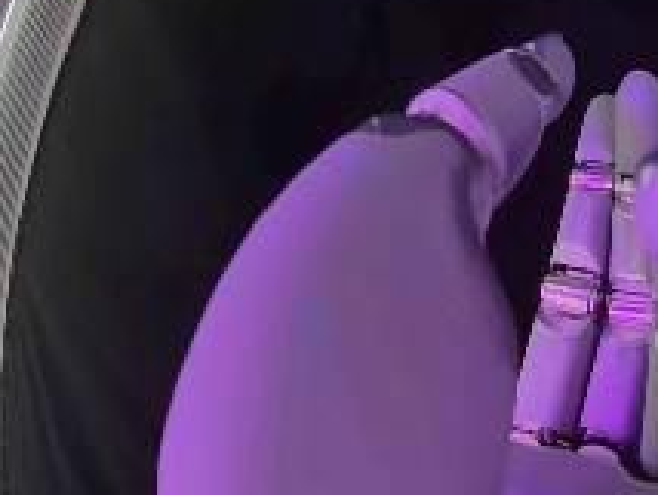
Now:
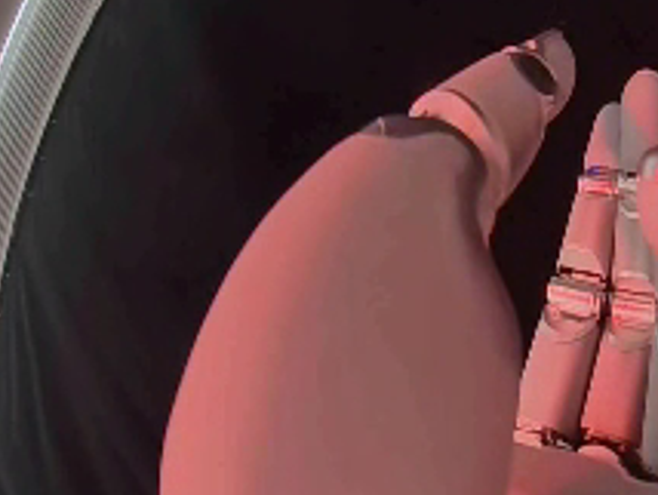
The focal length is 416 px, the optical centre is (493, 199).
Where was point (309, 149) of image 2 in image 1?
[294, 129]
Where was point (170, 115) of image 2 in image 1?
[154, 122]
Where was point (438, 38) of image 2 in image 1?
[415, 0]
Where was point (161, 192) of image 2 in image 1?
[151, 199]
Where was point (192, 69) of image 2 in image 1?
[171, 72]
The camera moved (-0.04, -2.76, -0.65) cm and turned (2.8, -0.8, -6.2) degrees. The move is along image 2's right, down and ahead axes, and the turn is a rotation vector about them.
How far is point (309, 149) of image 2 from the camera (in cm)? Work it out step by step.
Same point in image 1: (294, 129)
Lens distortion: too large to triangulate
Depth by eye ≈ 66.1 cm
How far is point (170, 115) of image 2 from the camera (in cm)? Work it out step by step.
Same point in image 1: (154, 122)
Lens distortion: too large to triangulate
Depth by eye ≈ 72.5 cm
